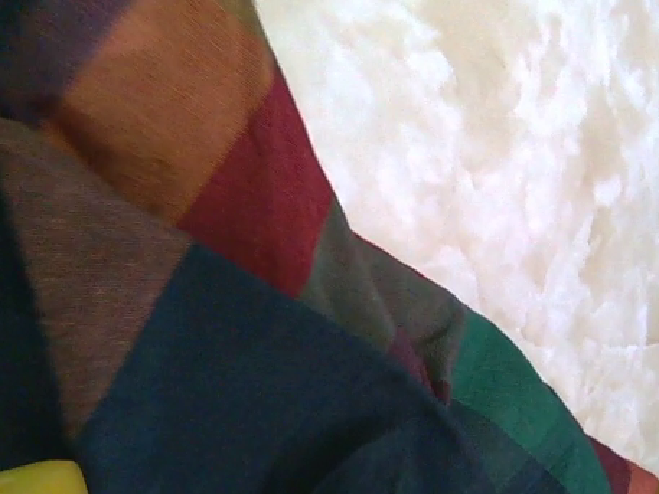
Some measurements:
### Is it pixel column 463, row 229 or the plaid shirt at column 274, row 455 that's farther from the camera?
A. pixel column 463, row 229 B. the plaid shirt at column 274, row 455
A

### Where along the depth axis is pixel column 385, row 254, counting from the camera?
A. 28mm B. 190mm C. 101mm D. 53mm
B

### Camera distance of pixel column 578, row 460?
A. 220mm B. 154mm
A

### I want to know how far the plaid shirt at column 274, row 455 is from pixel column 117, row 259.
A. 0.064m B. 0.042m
A

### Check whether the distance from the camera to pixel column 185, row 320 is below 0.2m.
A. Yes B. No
A

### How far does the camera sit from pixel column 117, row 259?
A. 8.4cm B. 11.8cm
B

